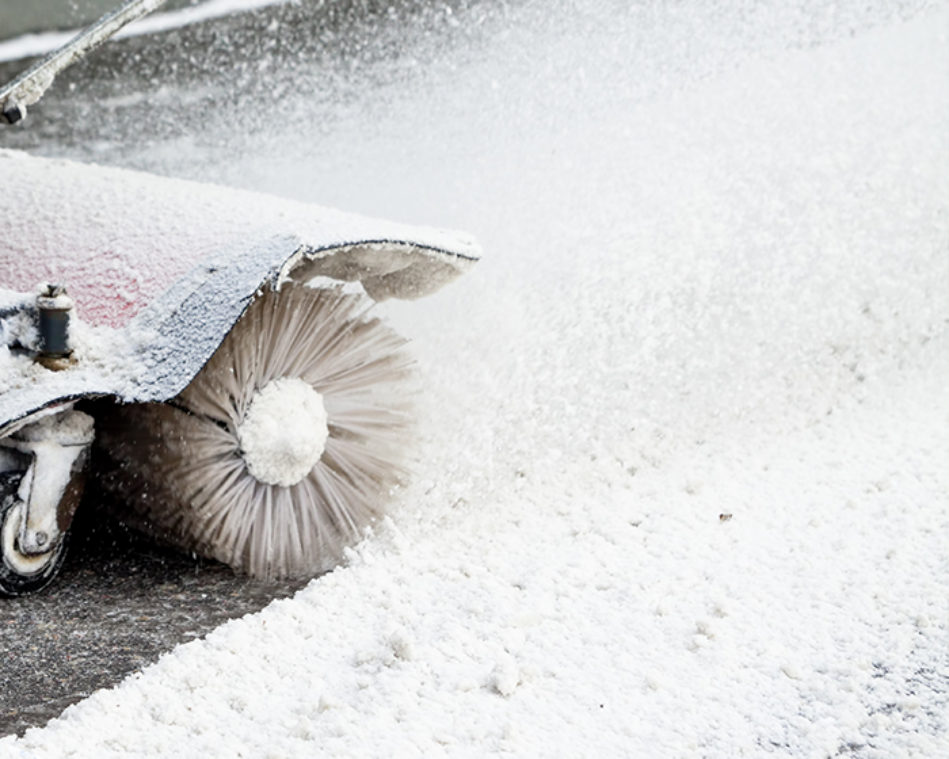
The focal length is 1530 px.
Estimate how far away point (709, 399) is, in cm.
399.0
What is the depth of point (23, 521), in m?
2.87
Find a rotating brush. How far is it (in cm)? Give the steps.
Location: (270, 438)
Edge pixels: (129, 525), (406, 351)
Size in the image = sqrt((406 - 129)^2 + (525 - 351)^2) = 327 px
True size ≈ 66.0 cm
Depth = focal length * true size / size in the image = 1530 * 66.0 / 327 = 308.8 cm
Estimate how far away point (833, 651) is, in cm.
274.0
